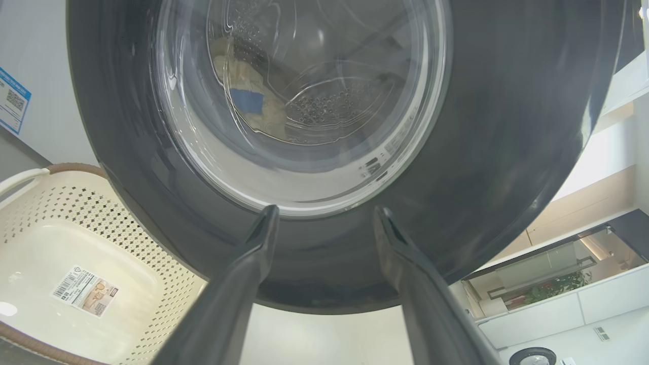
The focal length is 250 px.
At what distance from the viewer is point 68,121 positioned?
329 millimetres

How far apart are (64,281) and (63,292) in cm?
1.7

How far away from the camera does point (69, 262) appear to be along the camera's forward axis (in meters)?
0.385

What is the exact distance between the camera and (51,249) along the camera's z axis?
14.68 inches

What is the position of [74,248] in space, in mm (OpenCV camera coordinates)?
(-419, 119, 396)

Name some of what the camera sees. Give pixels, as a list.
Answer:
- cream clothes (264,108)

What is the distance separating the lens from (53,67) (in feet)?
0.940

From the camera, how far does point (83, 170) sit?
352 mm

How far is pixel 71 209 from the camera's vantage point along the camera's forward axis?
0.376 metres

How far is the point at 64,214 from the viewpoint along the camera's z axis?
37.8 cm

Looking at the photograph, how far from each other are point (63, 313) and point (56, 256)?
0.090m

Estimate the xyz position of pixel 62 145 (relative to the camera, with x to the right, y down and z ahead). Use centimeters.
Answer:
(-39.1, -4.9, 35.0)

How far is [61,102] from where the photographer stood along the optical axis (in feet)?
1.026
